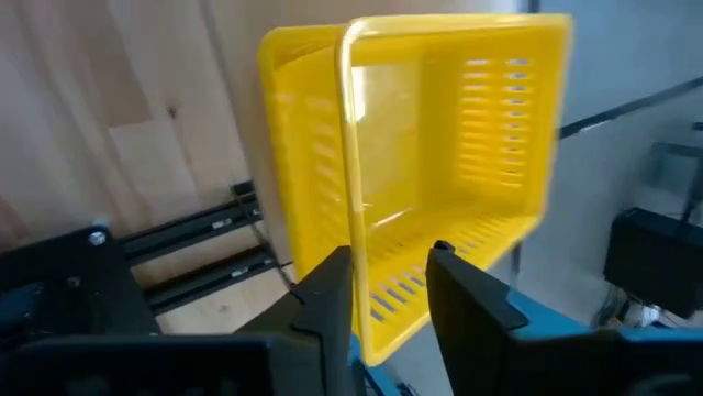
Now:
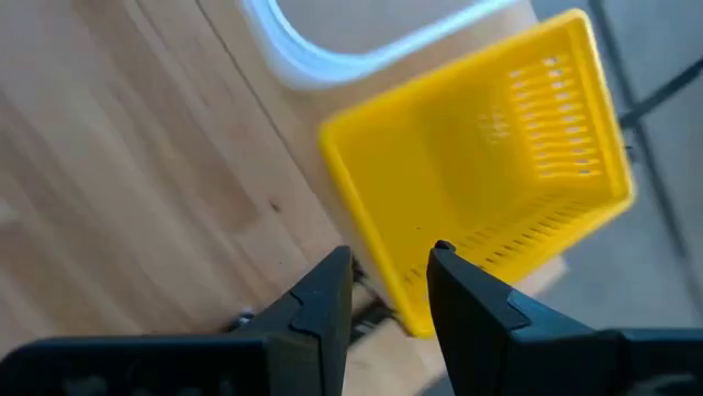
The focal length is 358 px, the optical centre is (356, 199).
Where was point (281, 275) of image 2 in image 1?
[157, 192]
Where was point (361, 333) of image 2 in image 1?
[231, 278]
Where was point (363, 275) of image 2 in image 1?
[253, 217]
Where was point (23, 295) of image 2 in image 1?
out of view
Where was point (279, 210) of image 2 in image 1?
[175, 116]
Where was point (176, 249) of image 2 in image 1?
[12, 118]
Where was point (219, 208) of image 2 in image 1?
[93, 87]
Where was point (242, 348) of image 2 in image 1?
on the gripper
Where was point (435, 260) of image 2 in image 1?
on the gripper
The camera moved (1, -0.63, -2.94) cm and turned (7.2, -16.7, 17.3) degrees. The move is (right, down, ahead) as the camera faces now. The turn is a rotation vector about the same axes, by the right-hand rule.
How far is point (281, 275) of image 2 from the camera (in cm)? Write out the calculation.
In image 1: (157, 192)
Lens distortion: small
Corrected for the turn = (157, 192) rotated by (-7.2, 16.7, -17.3) degrees = (287, 275)
Shift in x = 287 - 281 = 6 px, too small to triangulate
Depth ≈ 37.1 cm
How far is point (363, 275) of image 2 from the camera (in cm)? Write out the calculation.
In image 1: (253, 217)
Lens distortion: small
Corrected for the turn = (253, 217) rotated by (-7.2, 16.7, -17.3) degrees = (374, 275)
Shift in x = 374 - 363 = 11 px
Pixels from centre = 374 - 356 = 18 px
Depth = (focal length × move right - pixels from centre × move ahead) / shift = (358 × 1 - 18 × (-2.94)) / 11 = (358 - (-52.92)) / 11 = 410.92 / 11 = 37.4 cm
